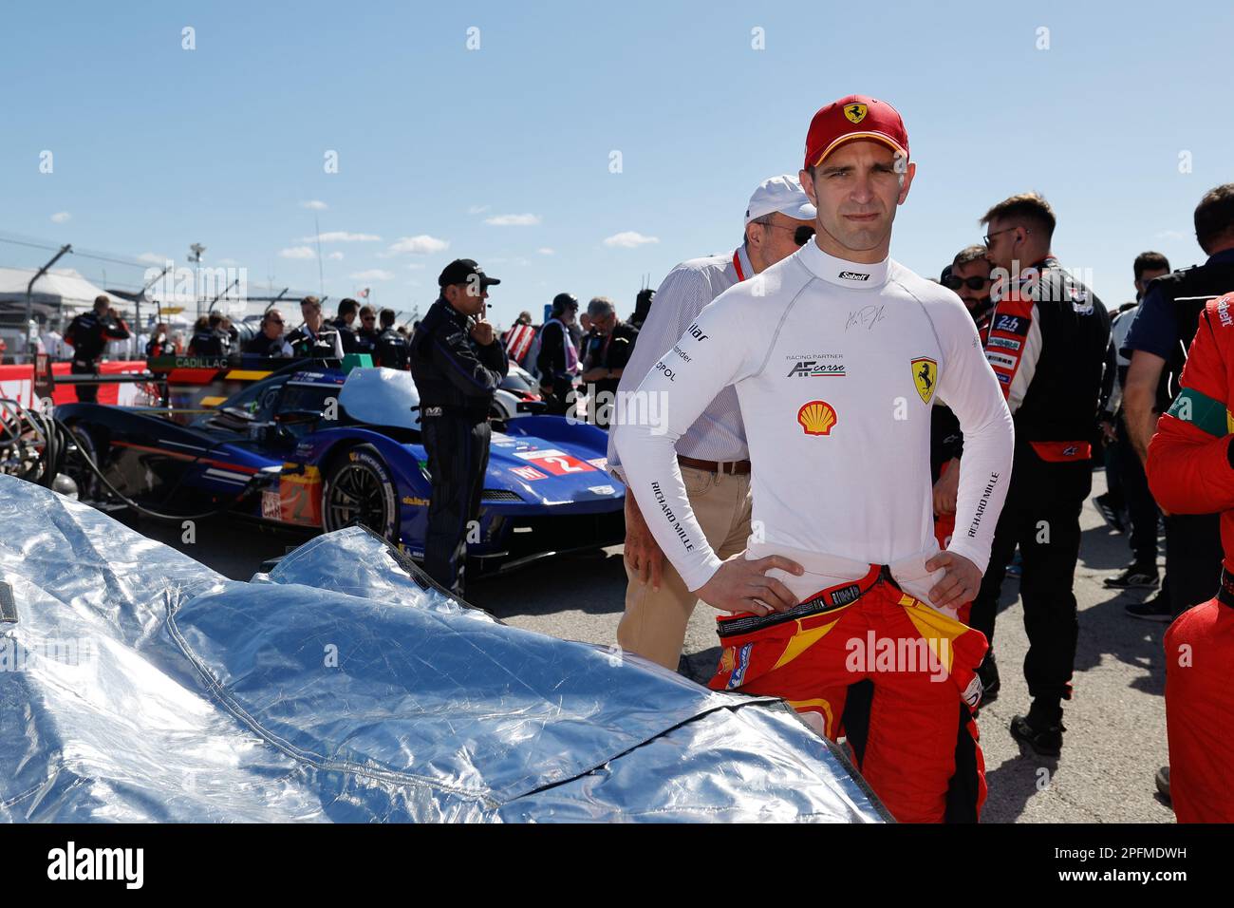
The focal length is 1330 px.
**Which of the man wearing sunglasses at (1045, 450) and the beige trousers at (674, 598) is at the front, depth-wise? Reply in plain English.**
The beige trousers, it seems.

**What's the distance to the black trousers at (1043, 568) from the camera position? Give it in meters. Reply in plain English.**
The camera is 4.04 m from the black trousers at (1043, 568).

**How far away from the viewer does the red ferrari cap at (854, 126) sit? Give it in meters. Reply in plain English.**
Close to 2.61 m.

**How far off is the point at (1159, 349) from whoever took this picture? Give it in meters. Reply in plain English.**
The depth is 3.76 m.

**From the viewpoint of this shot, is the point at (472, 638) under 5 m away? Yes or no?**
Yes.

